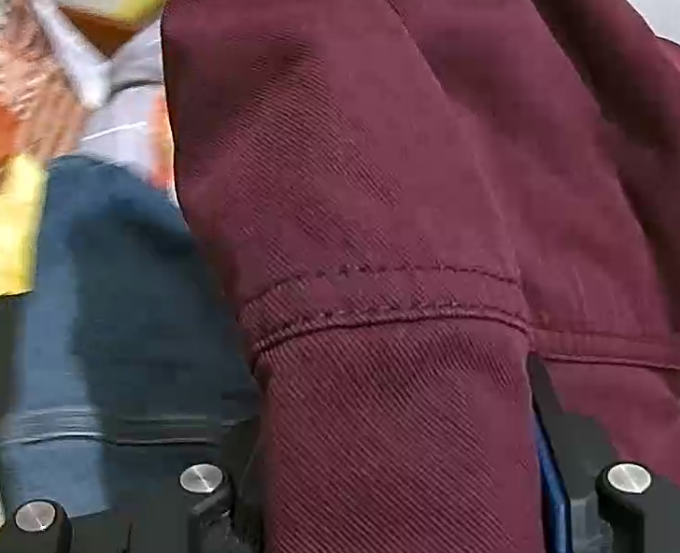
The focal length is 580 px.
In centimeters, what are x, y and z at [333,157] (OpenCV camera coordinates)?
(-0.1, -2.0, 9.4)

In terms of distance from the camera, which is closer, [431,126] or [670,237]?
[431,126]

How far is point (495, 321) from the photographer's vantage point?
0.293ft

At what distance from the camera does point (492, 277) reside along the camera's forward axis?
0.303 feet

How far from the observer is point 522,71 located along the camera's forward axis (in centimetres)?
12.5

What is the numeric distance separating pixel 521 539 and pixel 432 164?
6.4 centimetres

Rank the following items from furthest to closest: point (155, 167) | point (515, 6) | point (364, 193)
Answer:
point (155, 167) → point (515, 6) → point (364, 193)

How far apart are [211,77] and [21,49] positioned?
76.2 centimetres

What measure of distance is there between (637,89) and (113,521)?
159 millimetres

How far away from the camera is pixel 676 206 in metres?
0.15

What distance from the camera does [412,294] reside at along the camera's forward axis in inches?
3.40

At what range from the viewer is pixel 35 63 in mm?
680

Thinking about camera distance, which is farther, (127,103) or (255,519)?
(127,103)

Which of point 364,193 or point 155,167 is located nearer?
point 364,193

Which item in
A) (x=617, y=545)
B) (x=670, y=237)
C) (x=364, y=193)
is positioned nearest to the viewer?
(x=617, y=545)

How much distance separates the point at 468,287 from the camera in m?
0.09

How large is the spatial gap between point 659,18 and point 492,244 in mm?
1671

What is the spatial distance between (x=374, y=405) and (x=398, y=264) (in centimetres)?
2.2

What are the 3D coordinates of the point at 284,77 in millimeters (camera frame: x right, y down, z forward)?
(-11, -36, 100)

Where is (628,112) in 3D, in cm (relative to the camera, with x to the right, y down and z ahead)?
(7.8, -4.4, 13.8)

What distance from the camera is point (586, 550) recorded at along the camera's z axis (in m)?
0.07

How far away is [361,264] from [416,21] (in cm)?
6.3

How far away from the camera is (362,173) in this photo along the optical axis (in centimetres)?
9.3
